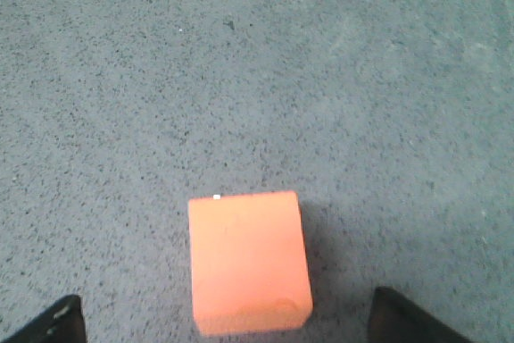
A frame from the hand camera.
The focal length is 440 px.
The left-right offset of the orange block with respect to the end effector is 8mm to the right.
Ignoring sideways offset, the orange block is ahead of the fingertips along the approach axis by 99mm.
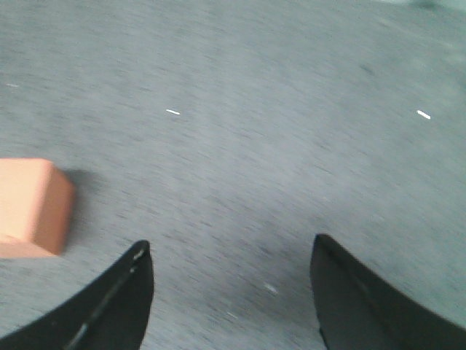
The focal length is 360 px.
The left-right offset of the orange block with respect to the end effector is 141mm to the left.
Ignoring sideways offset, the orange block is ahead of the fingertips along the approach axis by 133mm.
